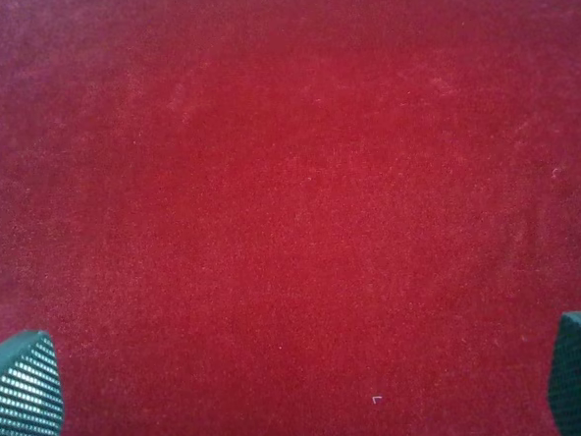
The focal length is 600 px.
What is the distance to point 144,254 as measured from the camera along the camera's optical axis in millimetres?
415

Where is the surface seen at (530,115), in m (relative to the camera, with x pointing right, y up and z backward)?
(0.187, 0.080, -0.472)

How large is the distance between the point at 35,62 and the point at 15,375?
1.608 feet

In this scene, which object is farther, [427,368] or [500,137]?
[500,137]

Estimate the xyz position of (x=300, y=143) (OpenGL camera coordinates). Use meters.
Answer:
(0.008, 0.058, -0.466)

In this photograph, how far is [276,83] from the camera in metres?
0.504

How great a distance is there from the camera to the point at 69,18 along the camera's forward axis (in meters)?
0.560

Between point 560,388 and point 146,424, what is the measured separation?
0.932ft

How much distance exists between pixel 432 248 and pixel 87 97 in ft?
1.005

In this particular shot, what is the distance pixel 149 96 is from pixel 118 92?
0.091 feet

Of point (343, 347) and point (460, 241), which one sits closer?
point (343, 347)

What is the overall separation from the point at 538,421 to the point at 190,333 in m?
0.212

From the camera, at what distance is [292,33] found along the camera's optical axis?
1.763 feet

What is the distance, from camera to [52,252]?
16.49 inches

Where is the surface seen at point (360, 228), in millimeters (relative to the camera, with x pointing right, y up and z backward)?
(49, -7, -421)

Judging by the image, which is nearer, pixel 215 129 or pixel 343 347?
pixel 343 347

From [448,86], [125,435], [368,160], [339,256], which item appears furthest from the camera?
[448,86]

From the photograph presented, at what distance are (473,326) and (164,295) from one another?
0.200 m

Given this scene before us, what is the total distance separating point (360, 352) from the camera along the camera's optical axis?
0.370 meters

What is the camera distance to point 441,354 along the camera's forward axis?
1.206 ft

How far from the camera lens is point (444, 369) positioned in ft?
1.190

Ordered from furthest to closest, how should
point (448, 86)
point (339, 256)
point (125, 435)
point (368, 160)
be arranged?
point (448, 86)
point (368, 160)
point (339, 256)
point (125, 435)

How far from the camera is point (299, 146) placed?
0.464 metres
